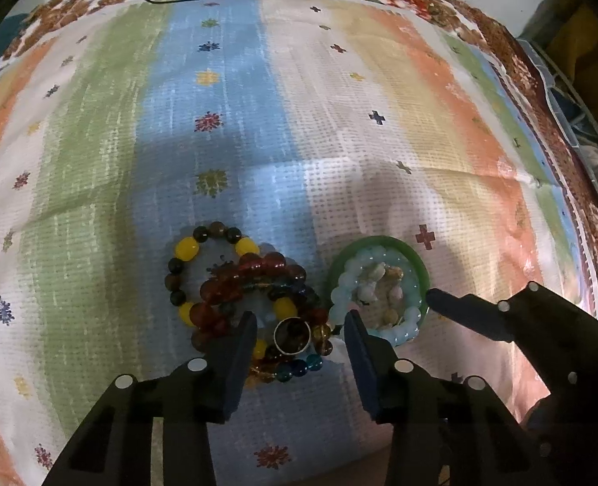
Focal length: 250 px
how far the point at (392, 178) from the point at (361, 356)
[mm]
Around 136 mm, point to point.

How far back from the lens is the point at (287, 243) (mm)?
It's 149 mm away.

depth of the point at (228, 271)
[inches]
The point at (228, 271) sits about 5.0 in away.

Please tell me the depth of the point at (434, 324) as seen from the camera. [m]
The point at (434, 324) sits about 0.154 m away.

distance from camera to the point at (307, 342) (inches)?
Looks like 4.8 in.

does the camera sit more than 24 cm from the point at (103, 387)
no

